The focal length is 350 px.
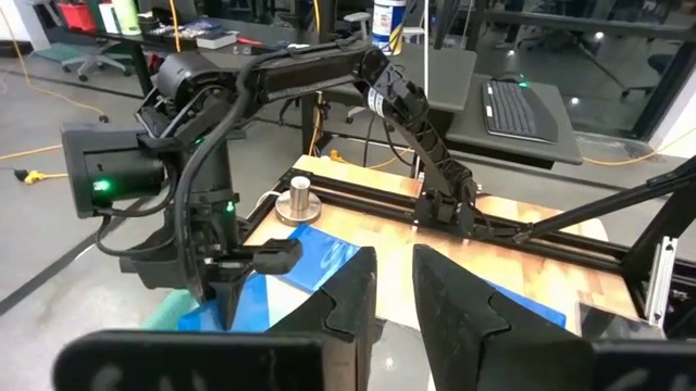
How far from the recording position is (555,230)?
697mm

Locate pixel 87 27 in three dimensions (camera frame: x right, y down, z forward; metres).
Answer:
(-1.639, -1.067, 2.164)

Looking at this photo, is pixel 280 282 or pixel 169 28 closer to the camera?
pixel 280 282

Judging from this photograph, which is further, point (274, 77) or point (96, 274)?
point (96, 274)

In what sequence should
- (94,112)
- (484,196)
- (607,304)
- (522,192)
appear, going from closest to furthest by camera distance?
(607,304), (484,196), (522,192), (94,112)

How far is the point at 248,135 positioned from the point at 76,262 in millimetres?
1519

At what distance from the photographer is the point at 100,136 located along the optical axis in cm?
28.5

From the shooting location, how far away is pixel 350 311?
0.065 m

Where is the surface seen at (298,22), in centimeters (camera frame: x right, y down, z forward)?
(-46.1, -154.6, 305.8)

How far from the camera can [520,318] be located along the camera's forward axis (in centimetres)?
6.1

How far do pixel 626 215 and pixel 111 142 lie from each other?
2573 mm

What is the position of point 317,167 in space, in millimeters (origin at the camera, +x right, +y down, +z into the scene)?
(-90, -83, 930)

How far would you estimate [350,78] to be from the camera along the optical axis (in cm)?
39.1

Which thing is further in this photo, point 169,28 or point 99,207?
point 169,28

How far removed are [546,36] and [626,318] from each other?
3407mm

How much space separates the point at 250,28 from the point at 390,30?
1.447 metres

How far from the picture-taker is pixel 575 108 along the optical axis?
3.323m

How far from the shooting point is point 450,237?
2.466 ft

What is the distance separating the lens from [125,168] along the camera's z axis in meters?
0.292

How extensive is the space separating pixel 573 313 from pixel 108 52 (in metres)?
4.881

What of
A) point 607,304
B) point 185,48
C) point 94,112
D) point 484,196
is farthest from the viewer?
point 94,112

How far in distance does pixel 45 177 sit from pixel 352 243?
2.531 metres

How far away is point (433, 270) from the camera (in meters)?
0.084
